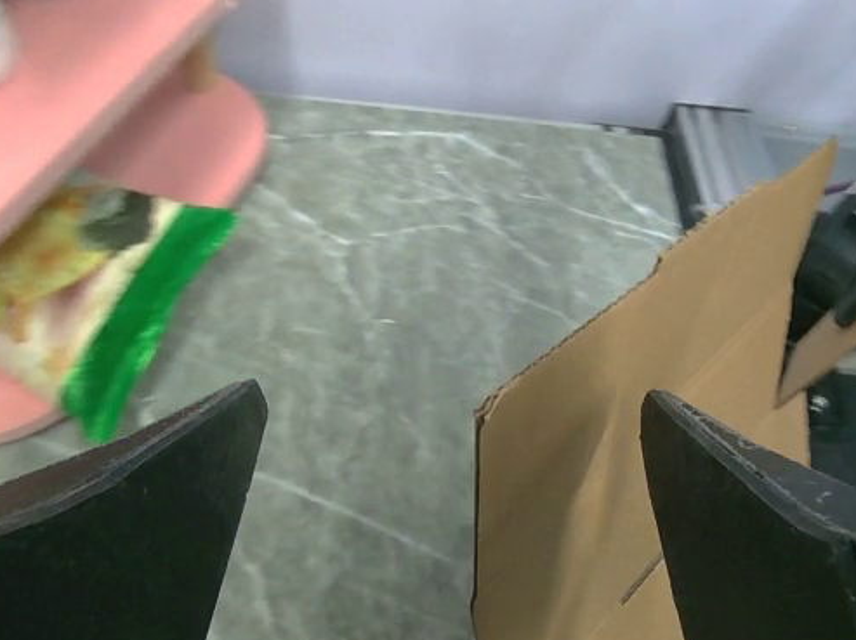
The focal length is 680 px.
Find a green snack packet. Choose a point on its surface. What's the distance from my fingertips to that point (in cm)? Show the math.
Where the fingertips would meet: at (448, 404), depth ≈ 14.9 cm
Green snack packet: at (63, 309), depth ≈ 41.9 cm
Ahead = object depth - fingertip depth = 41.9 - 14.9 = 27.0 cm
Right of the fingertips ≈ -25.0 cm
Down from the fingertips ≈ -2.6 cm
Straight-line distance = √(ahead² + right² + down²) = √(27.0² + (-25.0)² + (-2.6)²) = 36.9 cm
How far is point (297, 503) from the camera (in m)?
0.469
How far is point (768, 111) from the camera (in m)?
0.773
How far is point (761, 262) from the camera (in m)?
0.211
